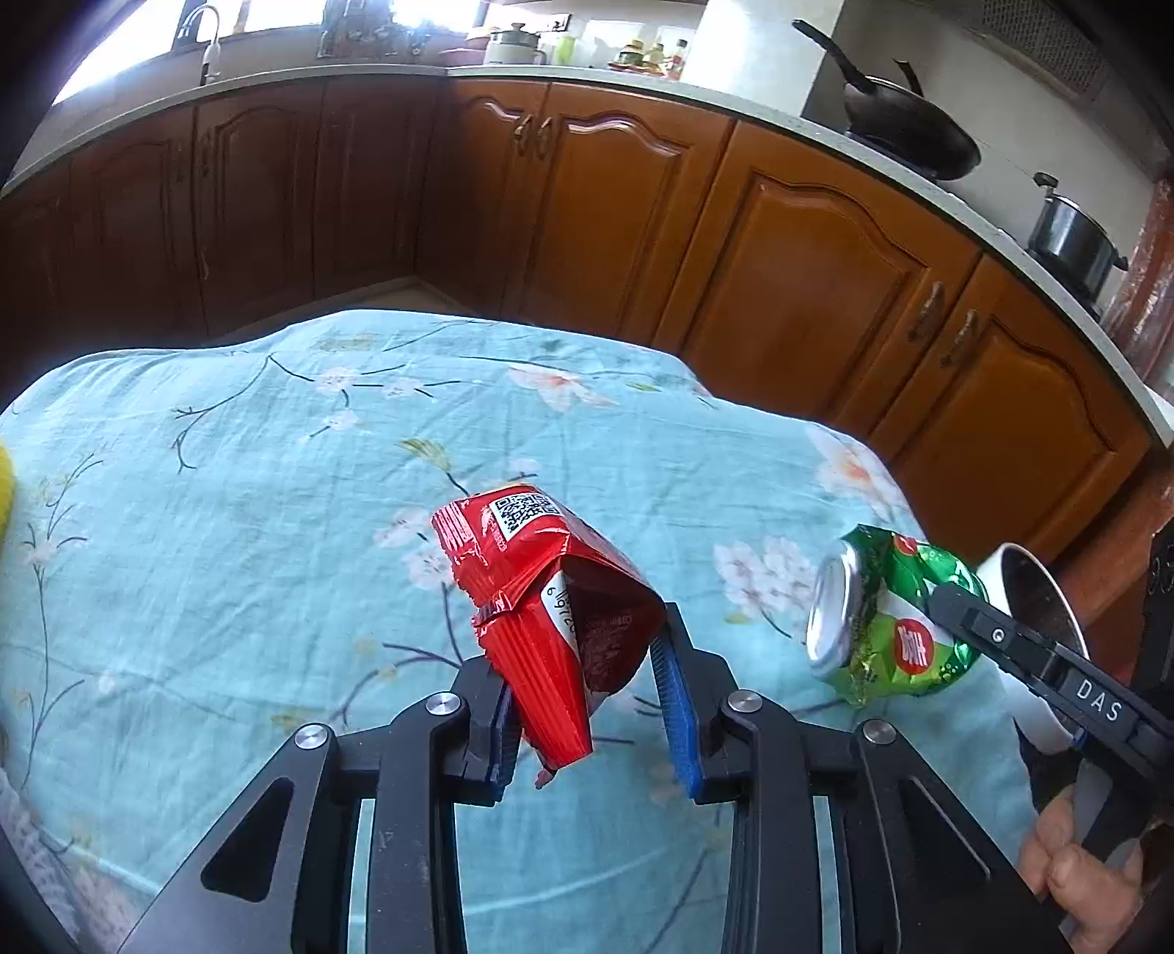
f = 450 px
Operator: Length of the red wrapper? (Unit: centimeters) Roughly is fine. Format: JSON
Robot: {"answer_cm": 6}
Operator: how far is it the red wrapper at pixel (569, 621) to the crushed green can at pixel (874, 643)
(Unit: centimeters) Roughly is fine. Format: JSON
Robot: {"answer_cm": 12}
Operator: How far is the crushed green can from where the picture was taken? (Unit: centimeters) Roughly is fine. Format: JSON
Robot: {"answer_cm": 14}
